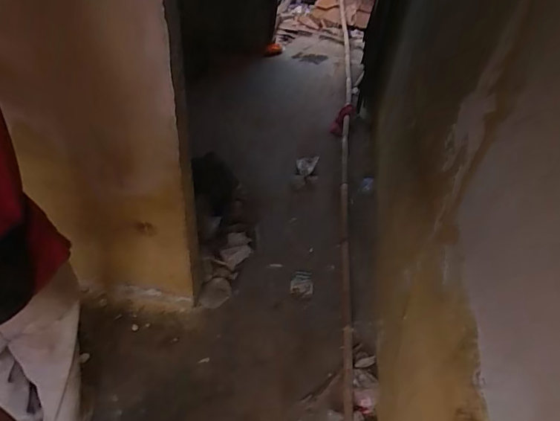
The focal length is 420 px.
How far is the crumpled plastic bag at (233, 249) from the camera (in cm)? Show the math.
Edge pixels: (248, 237), (223, 264)
True size ~ 15.7 cm
Size in pixels = sqrt((248 - 223)**2 + (264 - 237)**2) = 37 px
Depth = focal length * true size / size in pixels = 420 * 15.7 / 37 = 178.2 cm
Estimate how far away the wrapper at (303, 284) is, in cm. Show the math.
Edge pixels: (301, 271), (301, 297)
True size ~ 11.2 cm
Size in pixels = 297 - 271 = 26 px
Depth = focal length * true size / size in pixels = 420 * 11.2 / 26 = 180.9 cm
